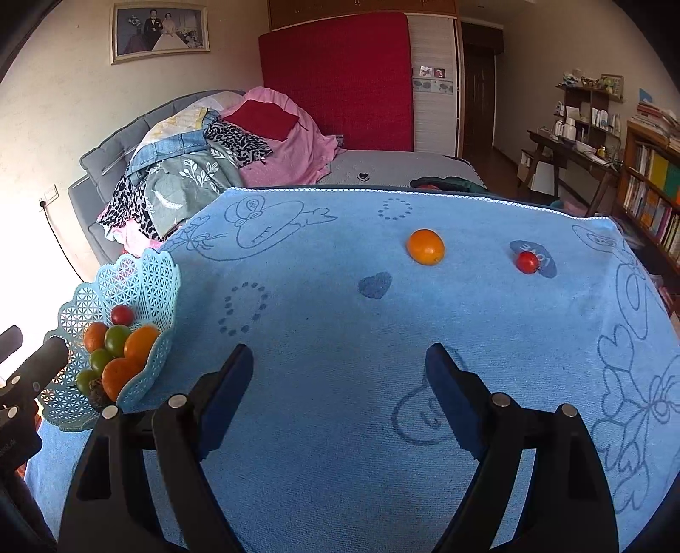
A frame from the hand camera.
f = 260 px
Question: Suppose the image were accidentally flipped top-to-bottom. On which side of centre would the small red tomato near (121, 314) then be, right or left?
Answer: Left.

Question: If I crop a thin strip at a time from the right side, which of the large orange near (426, 246) or the small red tomato near (121, 314) stays in the picture longer?
Answer: The small red tomato.

Question: Going by the picture, should the basket near (147, 283) be shifted left or right to make it less off-centre?
Answer: Right.

